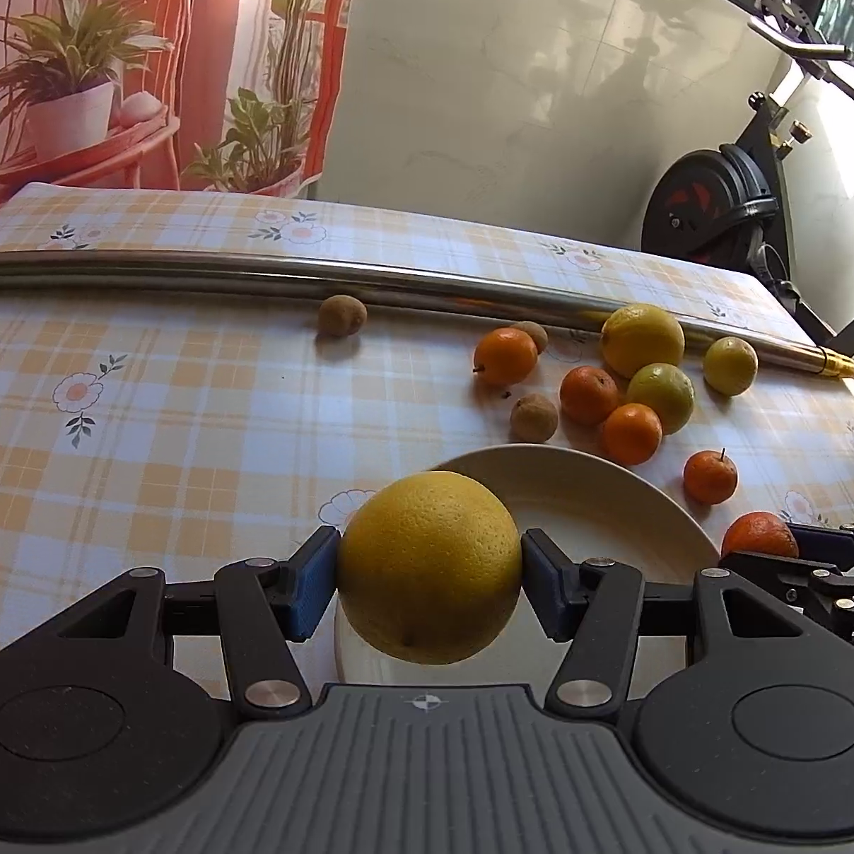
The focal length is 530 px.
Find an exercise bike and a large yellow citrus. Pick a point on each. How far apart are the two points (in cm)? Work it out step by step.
Exercise bike: pixel (735, 211), depth ~ 102.1 cm
Large yellow citrus: pixel (431, 565), depth ~ 11.9 cm
Difference in the image plane ~ 87.8 cm
Depth difference = 102.1 - 11.9 = 90.2 cm
Straight-line distance = sqrt(difference in the image plane**2 + depth difference**2) = sqrt(87.8**2 + 90.2**2) = 125.9 cm
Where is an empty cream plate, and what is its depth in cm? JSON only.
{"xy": [601, 501], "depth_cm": 26.5}
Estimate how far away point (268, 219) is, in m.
0.42
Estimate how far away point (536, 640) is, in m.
0.22
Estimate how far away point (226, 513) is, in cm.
23.0
